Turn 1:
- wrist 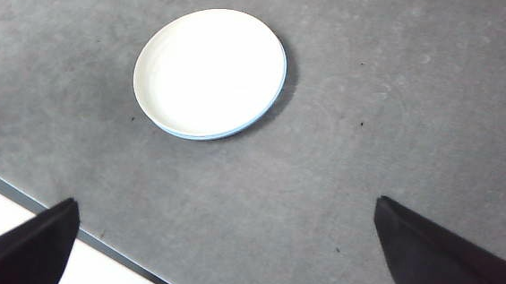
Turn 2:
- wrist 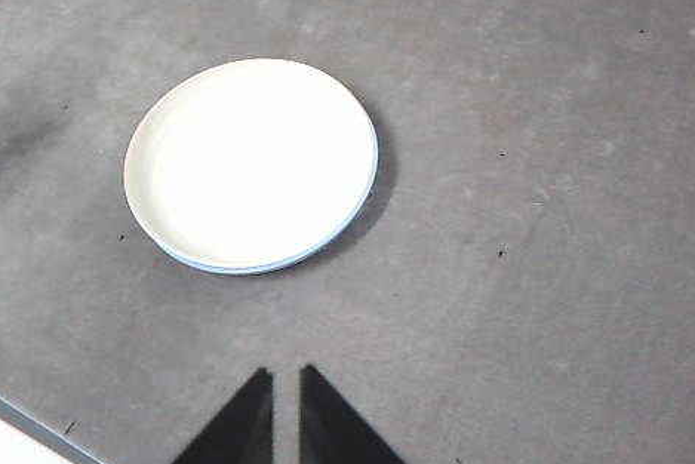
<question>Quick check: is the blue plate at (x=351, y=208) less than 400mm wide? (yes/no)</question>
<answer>yes</answer>
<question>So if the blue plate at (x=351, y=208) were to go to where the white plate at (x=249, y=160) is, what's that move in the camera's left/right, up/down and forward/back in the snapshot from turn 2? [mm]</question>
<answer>left: 79, up: 41 and forward: 48</answer>
